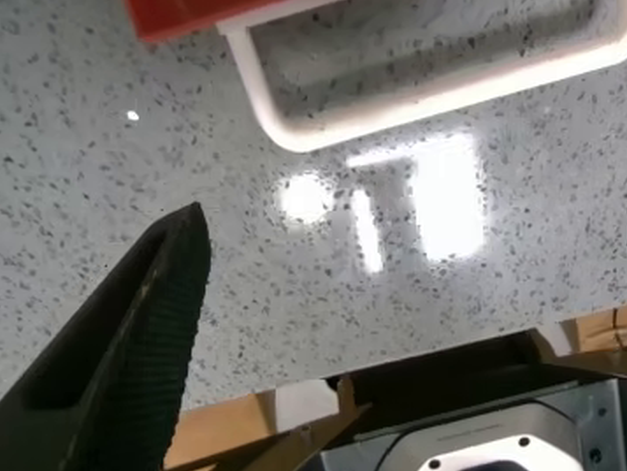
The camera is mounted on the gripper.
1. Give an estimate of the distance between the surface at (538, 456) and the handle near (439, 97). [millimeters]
267 millimeters
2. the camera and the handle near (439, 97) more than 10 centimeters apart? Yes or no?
yes
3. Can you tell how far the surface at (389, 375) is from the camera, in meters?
0.416 meters
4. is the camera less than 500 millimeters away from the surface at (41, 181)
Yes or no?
yes
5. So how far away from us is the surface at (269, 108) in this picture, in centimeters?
20.9 centimeters
